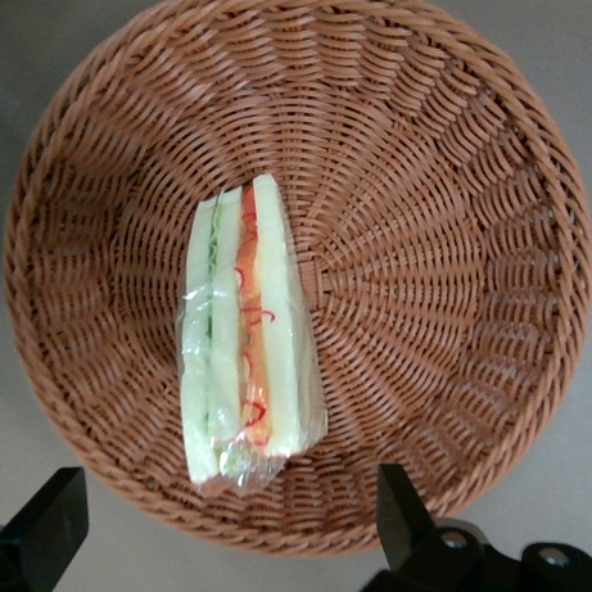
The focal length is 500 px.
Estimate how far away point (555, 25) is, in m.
0.27
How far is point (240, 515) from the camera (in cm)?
28.3
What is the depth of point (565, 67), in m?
0.27
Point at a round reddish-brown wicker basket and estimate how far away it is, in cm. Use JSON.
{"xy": [474, 254], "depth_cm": 27.9}
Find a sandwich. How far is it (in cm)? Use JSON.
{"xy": [243, 342], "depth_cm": 20.8}
